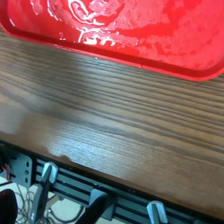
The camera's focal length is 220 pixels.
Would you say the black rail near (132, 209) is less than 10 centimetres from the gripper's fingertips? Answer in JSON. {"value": false}
